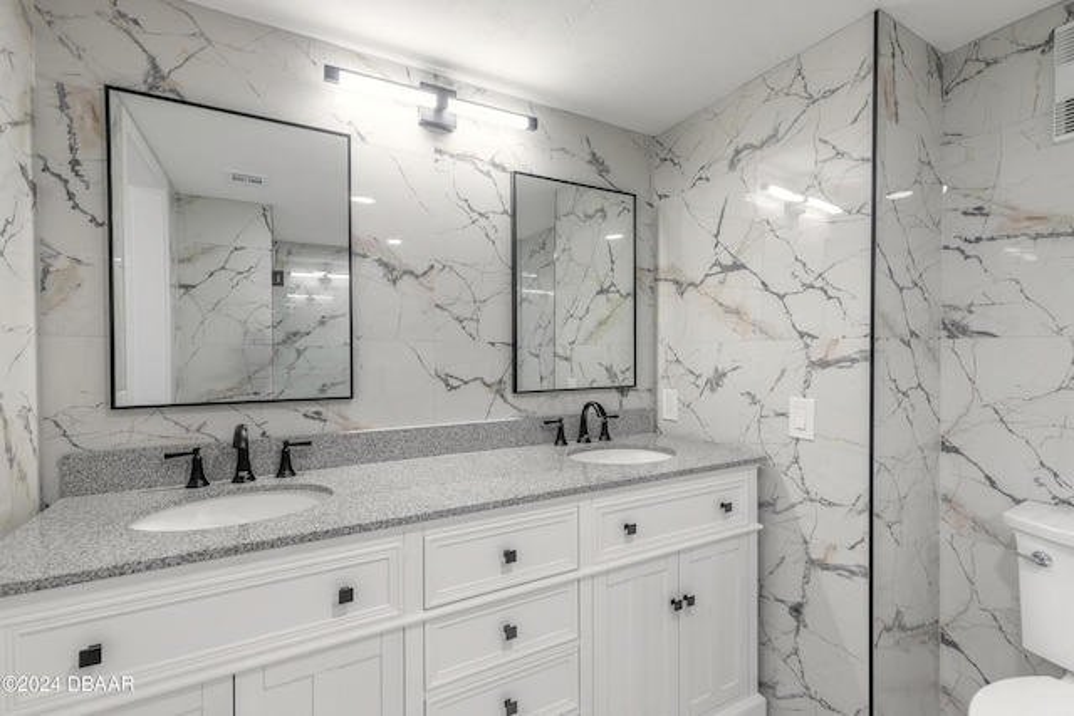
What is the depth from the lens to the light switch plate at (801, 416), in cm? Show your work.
Edges: (801, 397), (800, 439)
Physical size across the view ≈ 14.8 cm
Size in pixels = √((801 - 800)² + (439 - 397)²) = 42 px
Focal length ≈ 500 px
Depth = focal length · physical size / size in pixels = 500 · 14.8 / 42 = 176.2 cm
